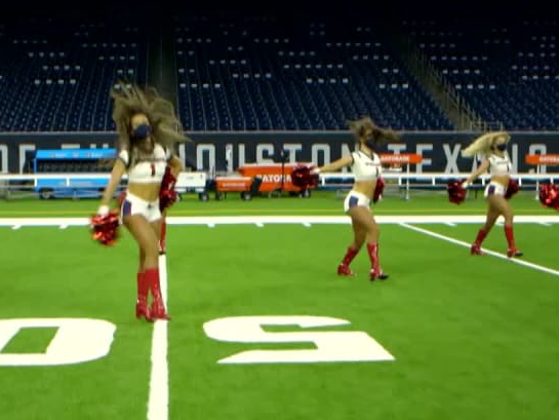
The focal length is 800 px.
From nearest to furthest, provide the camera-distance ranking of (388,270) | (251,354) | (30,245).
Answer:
1. (251,354)
2. (388,270)
3. (30,245)

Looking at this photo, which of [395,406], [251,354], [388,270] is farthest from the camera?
[388,270]

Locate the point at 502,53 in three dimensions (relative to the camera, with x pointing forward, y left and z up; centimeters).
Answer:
(4408, -1128, 800)

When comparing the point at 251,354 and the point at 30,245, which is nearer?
the point at 251,354

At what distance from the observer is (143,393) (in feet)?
18.5

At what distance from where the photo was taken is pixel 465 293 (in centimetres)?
1034

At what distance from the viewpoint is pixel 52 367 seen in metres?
6.32

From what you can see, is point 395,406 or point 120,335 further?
point 120,335

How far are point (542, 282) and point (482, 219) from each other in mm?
10936

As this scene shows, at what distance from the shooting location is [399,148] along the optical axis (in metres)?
35.5

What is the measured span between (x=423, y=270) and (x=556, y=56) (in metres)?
34.7

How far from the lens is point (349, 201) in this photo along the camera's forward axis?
36.7 ft

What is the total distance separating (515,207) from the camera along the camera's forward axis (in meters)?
26.5

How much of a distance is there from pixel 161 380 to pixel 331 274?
600cm

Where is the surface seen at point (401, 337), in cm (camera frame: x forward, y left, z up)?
(779, -113, -121)

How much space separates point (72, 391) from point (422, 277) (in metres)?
6.89

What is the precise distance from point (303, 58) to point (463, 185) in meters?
29.7

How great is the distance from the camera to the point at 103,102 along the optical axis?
3655 centimetres

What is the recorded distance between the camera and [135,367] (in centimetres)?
640

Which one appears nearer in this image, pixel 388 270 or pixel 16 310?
pixel 16 310

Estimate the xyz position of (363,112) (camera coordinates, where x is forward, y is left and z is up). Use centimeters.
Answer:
(3815, -375, 445)

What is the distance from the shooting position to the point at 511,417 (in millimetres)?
5440

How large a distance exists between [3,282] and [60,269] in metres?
1.39
